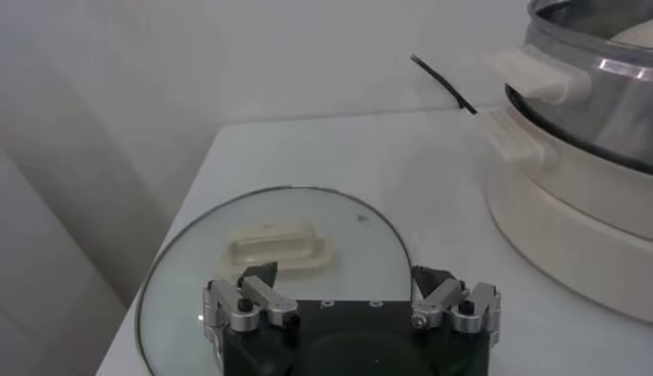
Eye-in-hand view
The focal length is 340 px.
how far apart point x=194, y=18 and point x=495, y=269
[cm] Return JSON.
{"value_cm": 53.1}

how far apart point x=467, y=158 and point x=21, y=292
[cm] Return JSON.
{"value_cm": 69.9}

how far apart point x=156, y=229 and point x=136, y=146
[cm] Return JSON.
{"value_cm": 20.8}

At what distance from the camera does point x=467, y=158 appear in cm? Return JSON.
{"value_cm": 48.5}

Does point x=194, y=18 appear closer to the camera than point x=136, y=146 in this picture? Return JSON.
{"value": true}

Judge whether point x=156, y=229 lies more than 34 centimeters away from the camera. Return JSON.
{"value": true}

